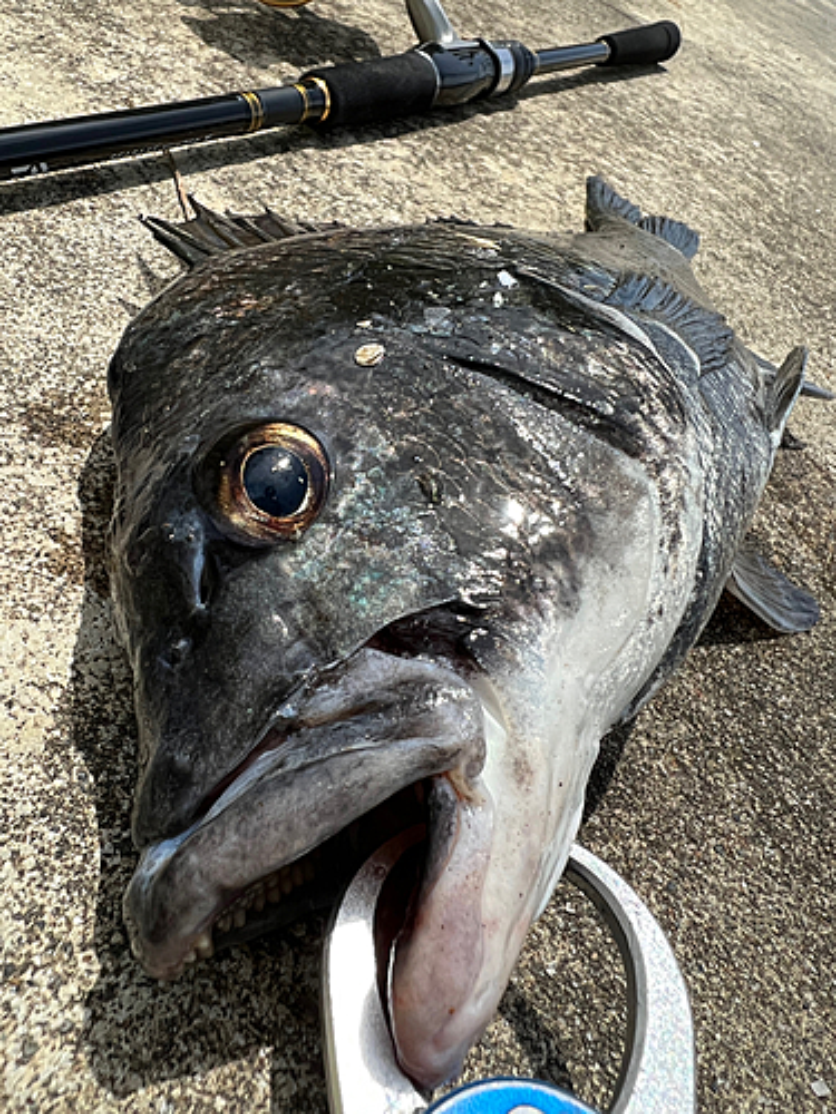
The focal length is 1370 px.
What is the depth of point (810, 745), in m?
0.541
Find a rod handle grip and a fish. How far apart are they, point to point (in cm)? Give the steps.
Rod handle grip: at (377, 88), depth ≈ 77.5 cm
Fish: at (418, 567), depth ≈ 34.9 cm
Gap across the image ≈ 26.9 cm
Depth gap = 77.5 - 34.9 = 42.6 cm
Distance = √(gap across the image² + depth gap²) = √(26.9² + 42.6²) = 50.4 cm
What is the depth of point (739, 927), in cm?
45.7
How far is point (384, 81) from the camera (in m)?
0.779
